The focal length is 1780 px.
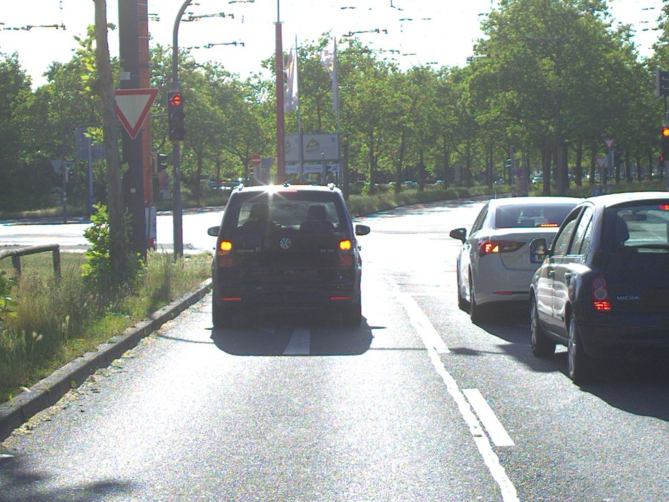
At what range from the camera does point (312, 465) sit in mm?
10021

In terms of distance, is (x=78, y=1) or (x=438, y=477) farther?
(x=78, y=1)

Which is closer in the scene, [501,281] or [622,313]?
[622,313]

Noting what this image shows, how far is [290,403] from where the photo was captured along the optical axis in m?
12.9

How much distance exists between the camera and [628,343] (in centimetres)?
1372

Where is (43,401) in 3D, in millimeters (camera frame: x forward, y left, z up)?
(11966, 1959, -1009)

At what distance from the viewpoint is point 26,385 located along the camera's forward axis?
12810 millimetres

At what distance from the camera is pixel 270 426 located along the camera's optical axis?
11593 mm

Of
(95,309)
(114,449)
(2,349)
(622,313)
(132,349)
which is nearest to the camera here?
(114,449)

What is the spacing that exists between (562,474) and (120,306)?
1153 cm

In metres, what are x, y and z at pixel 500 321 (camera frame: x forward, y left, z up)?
(20.83, -1.94, -0.82)

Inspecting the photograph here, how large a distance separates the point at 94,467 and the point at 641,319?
543 centimetres

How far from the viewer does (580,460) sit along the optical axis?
33.4 feet

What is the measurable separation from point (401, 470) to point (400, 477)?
10.5 inches

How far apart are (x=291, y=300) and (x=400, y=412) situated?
742 centimetres

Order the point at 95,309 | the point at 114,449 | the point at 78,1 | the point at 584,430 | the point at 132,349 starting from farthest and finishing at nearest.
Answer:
1. the point at 78,1
2. the point at 95,309
3. the point at 132,349
4. the point at 584,430
5. the point at 114,449

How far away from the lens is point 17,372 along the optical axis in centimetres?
1332

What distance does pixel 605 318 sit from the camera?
1380cm

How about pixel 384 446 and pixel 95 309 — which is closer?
pixel 384 446

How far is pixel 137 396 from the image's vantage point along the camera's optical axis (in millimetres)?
13403

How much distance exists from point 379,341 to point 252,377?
3.81 m

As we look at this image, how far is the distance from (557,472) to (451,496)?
3.10ft

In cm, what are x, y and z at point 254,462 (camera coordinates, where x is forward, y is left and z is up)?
(1000, 45, -118)
